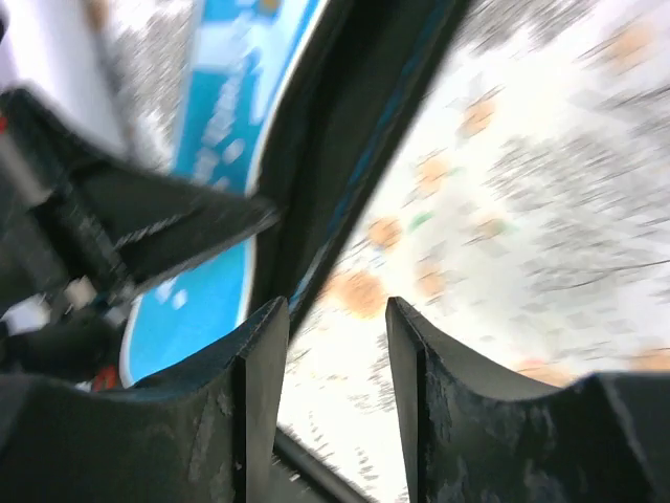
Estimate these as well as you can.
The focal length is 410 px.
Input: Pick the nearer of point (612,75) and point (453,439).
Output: point (453,439)
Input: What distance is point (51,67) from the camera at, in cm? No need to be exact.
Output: 32
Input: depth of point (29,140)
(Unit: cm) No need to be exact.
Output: 16
